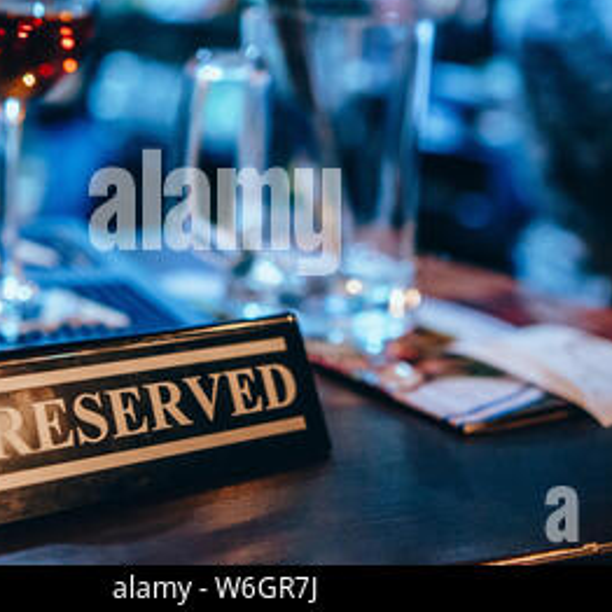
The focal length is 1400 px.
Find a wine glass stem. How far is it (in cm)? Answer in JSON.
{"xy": [8, 185], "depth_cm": 57.4}
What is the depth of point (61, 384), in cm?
45.8
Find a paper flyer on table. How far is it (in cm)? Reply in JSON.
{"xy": [585, 370], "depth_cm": 57.2}
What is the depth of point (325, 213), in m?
0.61
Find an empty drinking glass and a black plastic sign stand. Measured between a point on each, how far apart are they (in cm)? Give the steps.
Empty drinking glass: pixel (360, 141), depth ≈ 60.6 cm
Black plastic sign stand: pixel (117, 419), depth ≈ 46.0 cm
Difference in the image plane ≈ 13.9 cm
Depth difference = 60.6 - 46.0 = 14.6 cm
Distance = √(difference in the image plane² + depth difference²) = √(13.9² + 14.6²) = 20.2 cm
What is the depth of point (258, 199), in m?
0.61
